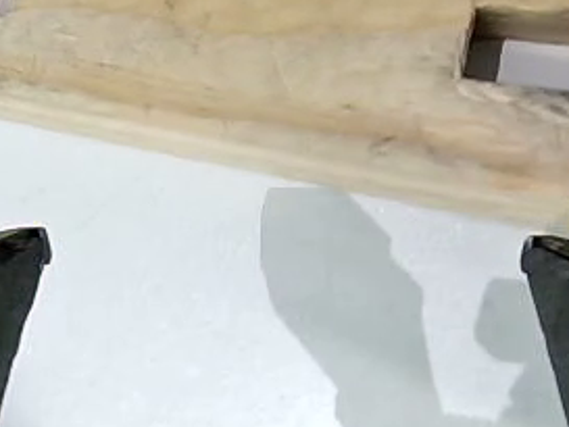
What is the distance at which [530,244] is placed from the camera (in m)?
0.099

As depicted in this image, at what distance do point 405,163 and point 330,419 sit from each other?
0.058 metres

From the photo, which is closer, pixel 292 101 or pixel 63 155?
pixel 292 101

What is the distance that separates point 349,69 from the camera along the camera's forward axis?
11.6 centimetres

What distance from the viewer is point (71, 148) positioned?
161 mm

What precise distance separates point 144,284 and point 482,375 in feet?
0.258

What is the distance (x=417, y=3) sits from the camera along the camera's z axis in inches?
4.47

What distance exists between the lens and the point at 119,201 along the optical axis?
15.5cm

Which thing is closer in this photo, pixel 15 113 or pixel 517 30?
pixel 517 30

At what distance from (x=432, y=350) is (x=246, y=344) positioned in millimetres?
41

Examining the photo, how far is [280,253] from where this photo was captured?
14.1 cm

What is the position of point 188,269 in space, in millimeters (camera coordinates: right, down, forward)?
(-22, 13, 147)

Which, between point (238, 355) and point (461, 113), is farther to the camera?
point (238, 355)

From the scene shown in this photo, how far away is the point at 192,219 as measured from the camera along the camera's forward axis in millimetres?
149

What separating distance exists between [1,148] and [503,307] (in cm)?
13.0

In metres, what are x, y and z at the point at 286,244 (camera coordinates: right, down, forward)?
(0.000, 0.007, 0.141)

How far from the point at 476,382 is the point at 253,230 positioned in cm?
5.8

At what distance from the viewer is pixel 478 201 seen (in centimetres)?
11.3

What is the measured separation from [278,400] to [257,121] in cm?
6.1

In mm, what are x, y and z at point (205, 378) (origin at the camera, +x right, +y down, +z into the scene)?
(-18, 37, 142)

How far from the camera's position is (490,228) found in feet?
0.420
